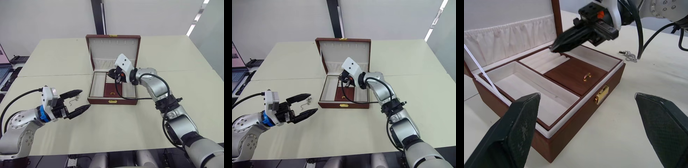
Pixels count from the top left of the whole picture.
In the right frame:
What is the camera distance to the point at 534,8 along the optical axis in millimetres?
287

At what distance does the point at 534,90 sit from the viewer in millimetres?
238

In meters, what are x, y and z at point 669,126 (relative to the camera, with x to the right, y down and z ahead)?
(0.045, 0.021, 0.066)

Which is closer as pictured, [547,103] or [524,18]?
[547,103]

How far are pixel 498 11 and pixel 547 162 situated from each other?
0.253m

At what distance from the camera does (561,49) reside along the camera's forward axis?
23.2cm

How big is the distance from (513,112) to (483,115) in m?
0.207

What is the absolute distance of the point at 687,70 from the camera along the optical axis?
0.381 meters

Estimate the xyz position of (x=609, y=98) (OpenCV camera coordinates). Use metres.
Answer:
(0.067, 0.030, 0.277)

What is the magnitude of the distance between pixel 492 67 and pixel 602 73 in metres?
0.193

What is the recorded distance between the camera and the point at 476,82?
21.0 centimetres

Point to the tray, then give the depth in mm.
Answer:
(559, 75), 231 mm

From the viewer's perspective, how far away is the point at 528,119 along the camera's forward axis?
0.077 m

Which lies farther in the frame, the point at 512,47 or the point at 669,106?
the point at 512,47

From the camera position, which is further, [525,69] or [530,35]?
[530,35]

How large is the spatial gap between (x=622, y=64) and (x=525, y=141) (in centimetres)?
25.1

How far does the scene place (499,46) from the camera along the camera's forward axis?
0.250 m

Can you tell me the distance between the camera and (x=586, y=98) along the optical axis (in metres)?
0.194
